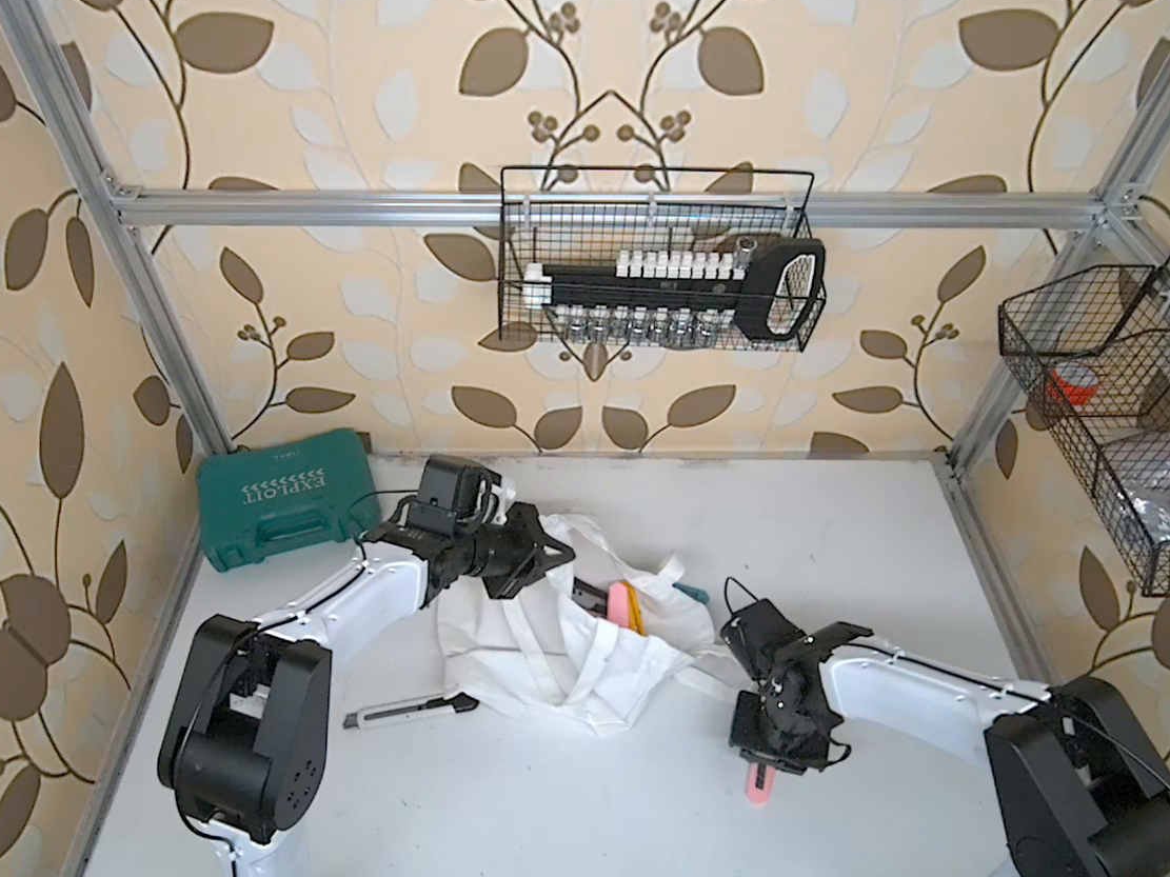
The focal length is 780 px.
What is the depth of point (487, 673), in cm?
93.8
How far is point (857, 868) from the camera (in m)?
0.856
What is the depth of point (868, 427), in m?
1.226
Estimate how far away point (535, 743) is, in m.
0.926
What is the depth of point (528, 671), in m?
0.956
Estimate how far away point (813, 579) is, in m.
1.100
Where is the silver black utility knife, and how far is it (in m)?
(421, 704), 0.955 m
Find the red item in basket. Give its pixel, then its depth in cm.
(1073, 381), 88.7 cm
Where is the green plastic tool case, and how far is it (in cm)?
(316, 490), 112.2 cm
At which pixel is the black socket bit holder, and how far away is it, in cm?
(633, 299), 87.0 cm
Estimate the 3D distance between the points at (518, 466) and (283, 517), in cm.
36.2
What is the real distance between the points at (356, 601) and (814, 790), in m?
0.597
